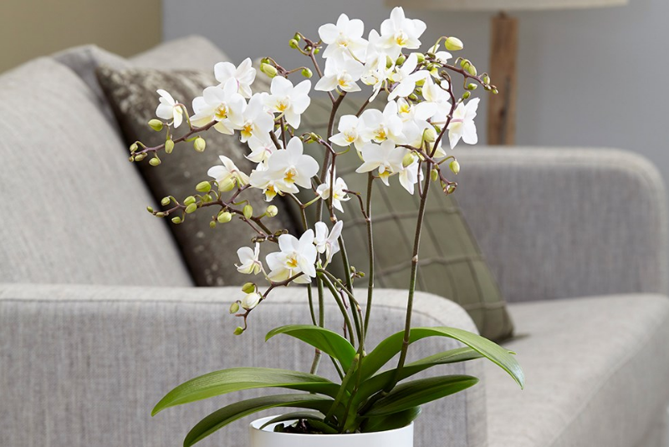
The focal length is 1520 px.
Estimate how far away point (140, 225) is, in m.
2.063
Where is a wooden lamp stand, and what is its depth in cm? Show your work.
Position in the image: (503, 81)
Edges: (501, 143), (504, 14)
Size in pixels = sqrt((504 - 501)^2 + (143 - 14)^2) = 129 px
Physical size: about 32.2 cm
Depth = focal length * physical size / size in pixels = 1520 * 32.2 / 129 = 379.4 cm
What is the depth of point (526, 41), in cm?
413.4
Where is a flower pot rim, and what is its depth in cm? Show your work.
Position in the image: (298, 434)
Edges: (248, 424), (412, 426)
Size in pixels = sqrt((412 - 248)^2 + (426 - 424)^2) = 164 px
Physical size: about 12.7 cm
Depth = focal length * physical size / size in pixels = 1520 * 12.7 / 164 = 117.7 cm
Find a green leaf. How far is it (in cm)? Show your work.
Position in the image: (243, 383)
Edges: (156, 404), (337, 384)
Size in pixels = sqrt((337 - 156)^2 + (404 - 384)^2) = 182 px
Physical size: about 13.7 cm
Depth = focal length * physical size / size in pixels = 1520 * 13.7 / 182 = 114.4 cm
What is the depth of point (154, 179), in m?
2.126
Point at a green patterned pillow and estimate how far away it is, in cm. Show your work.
Position in the image: (397, 236)
Edges: (302, 127), (511, 334)
Size in pixels = sqrt((511 - 302)^2 + (334 - 127)^2) = 294 px
Physical size: about 44.6 cm
Depth = focal length * physical size / size in pixels = 1520 * 44.6 / 294 = 230.6 cm
